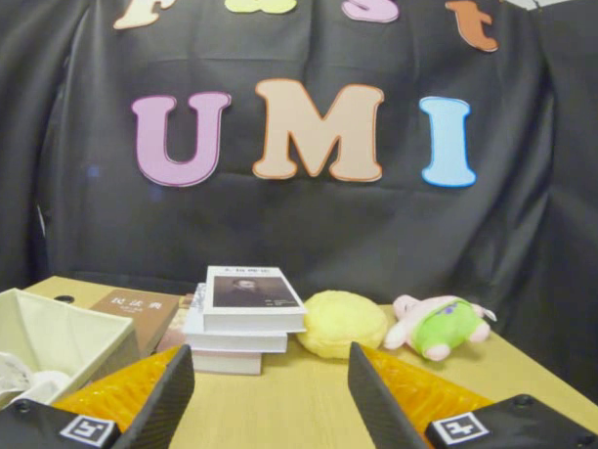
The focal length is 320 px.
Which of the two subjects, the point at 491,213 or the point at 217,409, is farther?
the point at 491,213

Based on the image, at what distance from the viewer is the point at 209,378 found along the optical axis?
0.440 metres

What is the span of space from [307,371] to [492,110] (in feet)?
3.428

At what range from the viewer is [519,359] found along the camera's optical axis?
0.487 metres

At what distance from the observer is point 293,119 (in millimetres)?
892

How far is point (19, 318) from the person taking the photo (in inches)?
11.25

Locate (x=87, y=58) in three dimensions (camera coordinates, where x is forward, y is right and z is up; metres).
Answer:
(0.799, -0.736, 0.685)

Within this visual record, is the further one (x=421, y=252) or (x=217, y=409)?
(x=421, y=252)

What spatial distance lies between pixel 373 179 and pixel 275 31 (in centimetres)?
62.5

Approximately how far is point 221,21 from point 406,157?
787 mm

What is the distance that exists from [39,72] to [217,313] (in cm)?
109.9

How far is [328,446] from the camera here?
30.4 cm

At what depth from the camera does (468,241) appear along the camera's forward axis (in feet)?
2.974

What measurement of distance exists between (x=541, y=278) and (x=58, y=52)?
195.4 centimetres

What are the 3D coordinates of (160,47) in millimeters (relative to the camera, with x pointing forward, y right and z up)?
(831, -444, 674)

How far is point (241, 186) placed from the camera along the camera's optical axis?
3.021 feet

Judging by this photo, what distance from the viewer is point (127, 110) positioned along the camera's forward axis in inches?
33.87

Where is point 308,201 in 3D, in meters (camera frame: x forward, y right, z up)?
(0.933, 0.028, 0.079)

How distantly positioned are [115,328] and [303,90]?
85.7 cm

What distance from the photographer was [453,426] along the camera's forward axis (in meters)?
0.064
